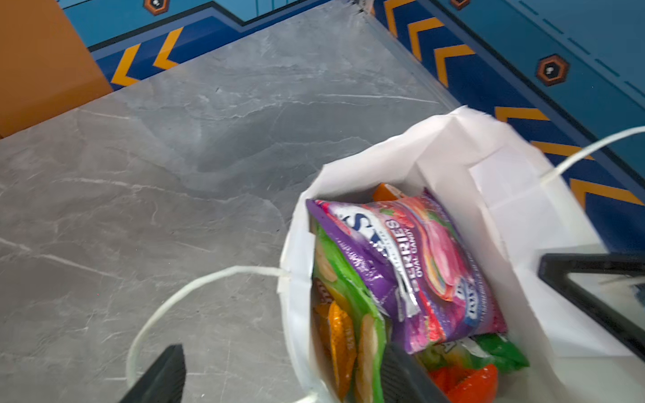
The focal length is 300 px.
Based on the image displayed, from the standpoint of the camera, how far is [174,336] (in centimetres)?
38.6

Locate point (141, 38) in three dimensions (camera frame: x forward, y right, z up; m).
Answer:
(0.497, -0.327, 0.274)

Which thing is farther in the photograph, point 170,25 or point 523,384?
point 170,25

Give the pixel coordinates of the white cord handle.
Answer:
(152, 319)

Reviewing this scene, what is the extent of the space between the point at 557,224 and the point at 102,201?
1.782 ft

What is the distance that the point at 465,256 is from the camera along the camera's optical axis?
277 mm

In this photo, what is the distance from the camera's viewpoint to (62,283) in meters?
0.39

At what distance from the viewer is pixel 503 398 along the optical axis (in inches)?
10.73

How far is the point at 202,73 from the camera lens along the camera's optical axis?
0.56 metres

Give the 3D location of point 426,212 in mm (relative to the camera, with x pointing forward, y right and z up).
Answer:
(282, 89, -8)

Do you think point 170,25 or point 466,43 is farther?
point 466,43

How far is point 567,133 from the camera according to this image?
1.770ft

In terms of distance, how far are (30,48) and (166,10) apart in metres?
0.21

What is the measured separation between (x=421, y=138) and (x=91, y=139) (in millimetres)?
527

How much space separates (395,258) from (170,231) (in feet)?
1.15

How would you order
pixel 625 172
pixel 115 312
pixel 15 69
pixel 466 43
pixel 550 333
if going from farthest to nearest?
1. pixel 466 43
2. pixel 625 172
3. pixel 15 69
4. pixel 115 312
5. pixel 550 333

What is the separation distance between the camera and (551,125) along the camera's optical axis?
55.4cm

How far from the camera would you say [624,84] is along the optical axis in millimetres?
456
